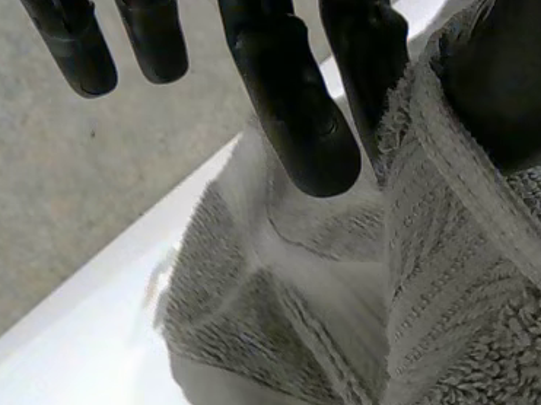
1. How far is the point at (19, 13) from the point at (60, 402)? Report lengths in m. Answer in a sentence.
Measured in 3D, the distance from the point at (19, 13) to the point at (60, 402) is 0.42 meters.
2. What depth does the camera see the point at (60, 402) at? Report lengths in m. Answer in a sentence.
Along the camera's viewing axis, the point at (60, 402) is 0.35 meters out.
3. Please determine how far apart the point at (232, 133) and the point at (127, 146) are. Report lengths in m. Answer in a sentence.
A string stretched from the point at (232, 133) to the point at (127, 146) would measure 0.12 meters.
